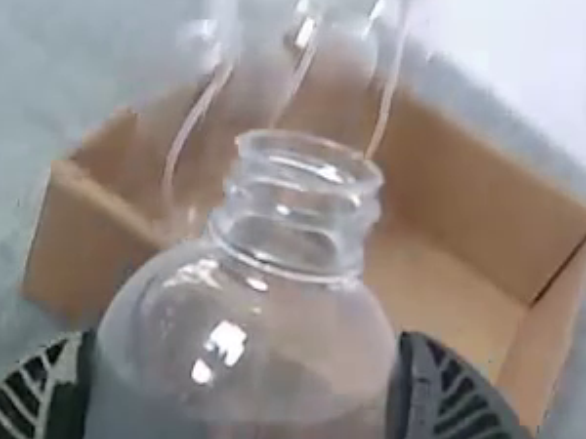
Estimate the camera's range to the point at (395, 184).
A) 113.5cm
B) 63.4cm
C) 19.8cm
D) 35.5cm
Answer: D) 35.5cm
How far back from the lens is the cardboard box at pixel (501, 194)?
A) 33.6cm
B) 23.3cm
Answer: A) 33.6cm
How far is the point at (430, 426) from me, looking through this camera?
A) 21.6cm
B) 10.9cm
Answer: B) 10.9cm
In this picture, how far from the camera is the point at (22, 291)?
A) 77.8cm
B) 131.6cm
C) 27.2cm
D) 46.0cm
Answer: C) 27.2cm
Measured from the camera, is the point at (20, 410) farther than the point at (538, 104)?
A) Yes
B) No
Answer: B) No
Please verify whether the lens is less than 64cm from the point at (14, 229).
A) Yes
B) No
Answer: A) Yes
